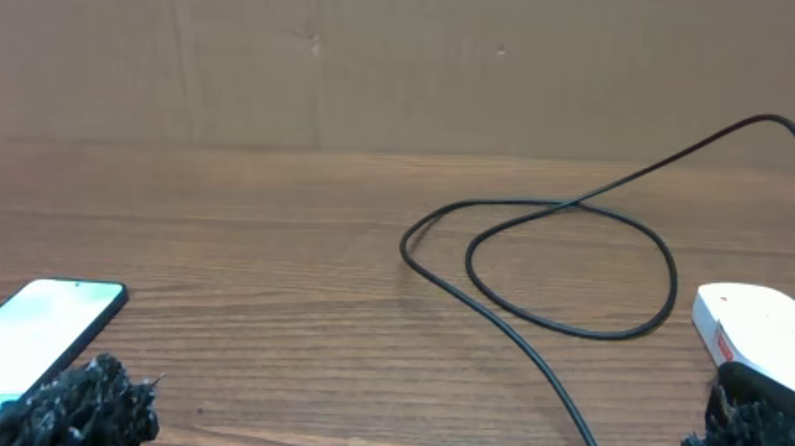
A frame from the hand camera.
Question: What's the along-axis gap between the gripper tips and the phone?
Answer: 0.215 m

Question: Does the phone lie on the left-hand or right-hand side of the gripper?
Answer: left

